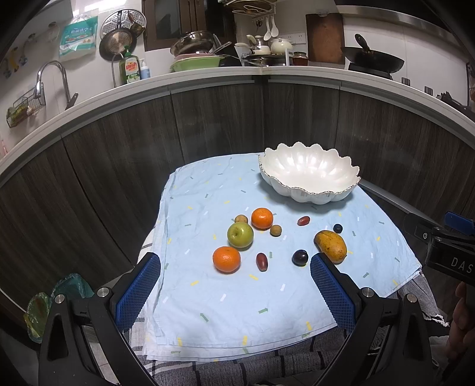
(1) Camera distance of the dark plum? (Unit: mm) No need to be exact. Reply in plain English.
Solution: Judging by eye, the dark plum is 286 millimeters from the camera.
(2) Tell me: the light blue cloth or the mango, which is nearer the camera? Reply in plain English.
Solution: Of the light blue cloth and the mango, the lower depth value goes to the light blue cloth.
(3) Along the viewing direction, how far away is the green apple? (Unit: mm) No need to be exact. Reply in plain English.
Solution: Judging by eye, the green apple is 316 millimeters from the camera.
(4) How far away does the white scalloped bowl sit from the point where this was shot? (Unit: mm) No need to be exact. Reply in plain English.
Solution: From the viewpoint of this photo, the white scalloped bowl is 521 millimeters away.
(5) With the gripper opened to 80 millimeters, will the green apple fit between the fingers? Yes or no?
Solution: Yes
